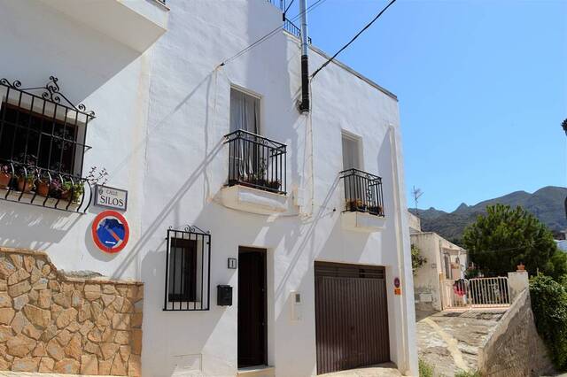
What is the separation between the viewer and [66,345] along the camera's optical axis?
18.2 ft

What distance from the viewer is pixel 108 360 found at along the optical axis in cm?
589

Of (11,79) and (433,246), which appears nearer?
(11,79)

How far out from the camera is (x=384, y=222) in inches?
422

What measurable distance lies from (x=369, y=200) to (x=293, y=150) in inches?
94.0

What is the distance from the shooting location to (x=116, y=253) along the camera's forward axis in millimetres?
6262

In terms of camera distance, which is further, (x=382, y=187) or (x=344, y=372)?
(x=382, y=187)

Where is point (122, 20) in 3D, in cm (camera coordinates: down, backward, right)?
(-230, -650, -221)

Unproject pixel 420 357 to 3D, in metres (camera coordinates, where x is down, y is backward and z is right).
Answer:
(4.39, -12.33, 3.56)

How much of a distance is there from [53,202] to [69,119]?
116 centimetres

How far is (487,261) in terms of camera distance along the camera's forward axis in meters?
30.9

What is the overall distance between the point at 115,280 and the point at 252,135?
3.60 m

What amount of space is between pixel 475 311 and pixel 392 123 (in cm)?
750

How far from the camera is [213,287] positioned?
733cm

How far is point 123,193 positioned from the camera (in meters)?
6.49

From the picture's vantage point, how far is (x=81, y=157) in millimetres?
6109

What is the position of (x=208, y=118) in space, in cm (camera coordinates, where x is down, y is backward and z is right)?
(-118, -793, -125)

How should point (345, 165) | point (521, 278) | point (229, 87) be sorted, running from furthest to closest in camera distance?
point (521, 278)
point (345, 165)
point (229, 87)

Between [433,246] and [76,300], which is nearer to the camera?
[76,300]

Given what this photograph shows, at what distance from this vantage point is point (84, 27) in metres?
6.50

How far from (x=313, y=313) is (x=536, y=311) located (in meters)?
11.6

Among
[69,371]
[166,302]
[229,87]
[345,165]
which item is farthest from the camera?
[345,165]

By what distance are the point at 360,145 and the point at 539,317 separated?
10.6 meters
